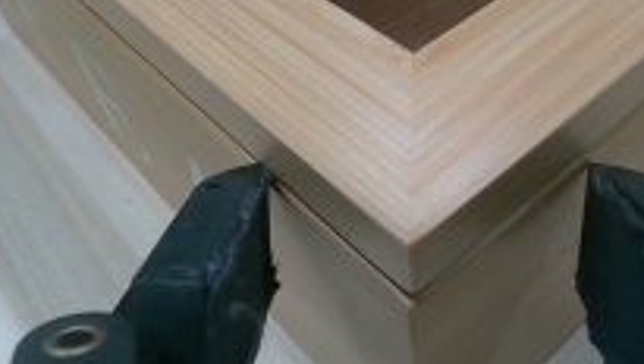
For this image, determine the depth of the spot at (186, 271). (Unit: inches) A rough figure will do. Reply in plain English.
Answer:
In camera coordinates, the spot at (186, 271) has a depth of 3 inches.
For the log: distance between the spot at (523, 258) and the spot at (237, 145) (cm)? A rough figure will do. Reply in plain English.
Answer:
Measured point to point, the spot at (523, 258) and the spot at (237, 145) are 4 centimeters apart.
